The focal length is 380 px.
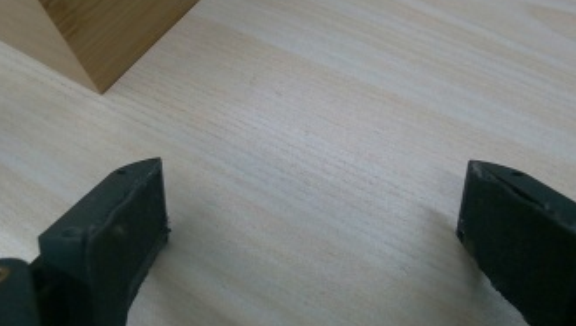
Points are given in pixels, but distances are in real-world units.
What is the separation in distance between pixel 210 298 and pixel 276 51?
8.6 centimetres

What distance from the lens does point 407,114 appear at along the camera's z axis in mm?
124

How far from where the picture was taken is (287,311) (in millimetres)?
95

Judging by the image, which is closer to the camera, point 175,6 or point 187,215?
point 187,215

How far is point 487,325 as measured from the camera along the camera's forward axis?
95 millimetres

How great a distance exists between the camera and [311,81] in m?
0.13

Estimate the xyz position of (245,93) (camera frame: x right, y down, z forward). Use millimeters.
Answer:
(-14, -23, 126)

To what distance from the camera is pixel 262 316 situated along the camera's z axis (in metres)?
0.10

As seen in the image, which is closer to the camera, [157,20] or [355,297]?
[355,297]

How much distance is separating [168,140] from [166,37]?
0.147 ft

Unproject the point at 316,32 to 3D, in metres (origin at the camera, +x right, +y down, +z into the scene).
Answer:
(0.011, -0.049, 0.140)

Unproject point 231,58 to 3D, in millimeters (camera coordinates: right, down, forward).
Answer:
(-20, -37, 133)

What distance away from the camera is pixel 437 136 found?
0.394 feet

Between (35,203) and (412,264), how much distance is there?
107 mm

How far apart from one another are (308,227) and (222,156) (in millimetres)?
34

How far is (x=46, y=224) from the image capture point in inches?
4.10

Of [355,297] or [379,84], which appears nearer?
[355,297]

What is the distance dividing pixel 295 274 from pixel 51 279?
0.06 meters

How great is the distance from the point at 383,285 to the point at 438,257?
1.7cm

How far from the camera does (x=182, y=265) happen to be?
100 mm

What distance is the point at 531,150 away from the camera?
118mm
